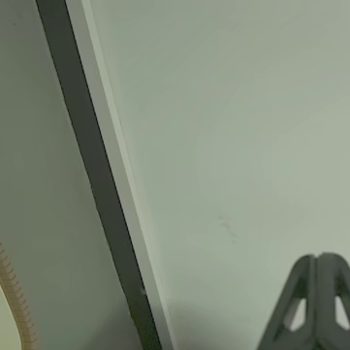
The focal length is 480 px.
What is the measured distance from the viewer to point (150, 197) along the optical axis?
57.7 cm

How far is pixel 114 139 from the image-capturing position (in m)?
0.56

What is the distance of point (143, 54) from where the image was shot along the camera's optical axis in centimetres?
50.8

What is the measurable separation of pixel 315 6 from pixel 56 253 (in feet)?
1.16

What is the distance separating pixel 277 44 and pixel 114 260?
0.33m

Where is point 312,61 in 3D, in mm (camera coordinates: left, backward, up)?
(-119, -417, 100)

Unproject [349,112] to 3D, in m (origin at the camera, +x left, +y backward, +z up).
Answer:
(-0.153, -0.413, 0.059)

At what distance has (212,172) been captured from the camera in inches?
20.31

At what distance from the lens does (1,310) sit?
36.2 centimetres

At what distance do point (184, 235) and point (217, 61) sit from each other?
20.5 cm

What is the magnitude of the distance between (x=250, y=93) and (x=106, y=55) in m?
0.16

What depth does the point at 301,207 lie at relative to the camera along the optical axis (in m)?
0.47

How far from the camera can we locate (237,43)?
451 mm

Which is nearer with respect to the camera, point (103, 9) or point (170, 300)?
point (103, 9)

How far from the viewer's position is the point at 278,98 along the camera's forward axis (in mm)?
445

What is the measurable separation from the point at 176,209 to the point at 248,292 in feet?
0.42

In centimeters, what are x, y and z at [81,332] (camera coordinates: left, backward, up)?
(10.7, -57.5, -18.4)

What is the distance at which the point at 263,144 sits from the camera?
18.50 inches

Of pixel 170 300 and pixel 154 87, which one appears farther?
pixel 170 300

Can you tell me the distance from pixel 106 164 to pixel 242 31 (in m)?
0.21
